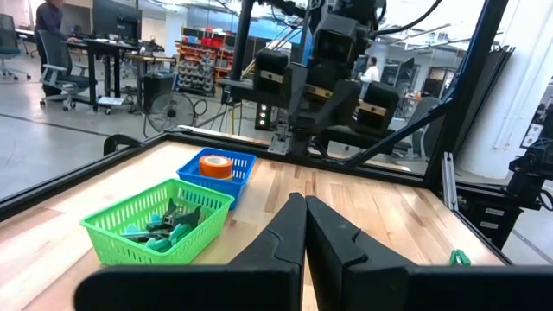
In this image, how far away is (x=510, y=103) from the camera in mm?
3242

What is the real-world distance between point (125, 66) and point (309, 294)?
13.647ft

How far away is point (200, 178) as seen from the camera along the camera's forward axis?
47.0 cm

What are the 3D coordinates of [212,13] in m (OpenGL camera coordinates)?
(-0.966, 2.097, -4.016)

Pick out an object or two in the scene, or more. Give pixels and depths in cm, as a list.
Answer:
- orange tape roll (215,165): 52.2 cm

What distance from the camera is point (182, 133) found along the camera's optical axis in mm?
807

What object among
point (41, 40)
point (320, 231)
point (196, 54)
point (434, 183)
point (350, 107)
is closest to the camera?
point (320, 231)

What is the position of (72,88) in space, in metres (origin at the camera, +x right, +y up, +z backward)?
(-2.555, 0.865, -3.418)

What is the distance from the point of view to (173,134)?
784mm

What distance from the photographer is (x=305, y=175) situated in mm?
693

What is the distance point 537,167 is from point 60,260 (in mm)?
1021

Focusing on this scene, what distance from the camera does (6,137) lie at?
7.664ft

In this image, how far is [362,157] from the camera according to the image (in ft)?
2.556

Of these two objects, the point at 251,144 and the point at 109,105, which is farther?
the point at 109,105

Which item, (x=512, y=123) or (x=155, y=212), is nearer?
(x=155, y=212)

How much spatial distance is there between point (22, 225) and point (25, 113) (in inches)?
138.79

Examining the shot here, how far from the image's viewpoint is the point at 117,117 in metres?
3.328

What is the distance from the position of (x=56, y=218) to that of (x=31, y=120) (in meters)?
3.285
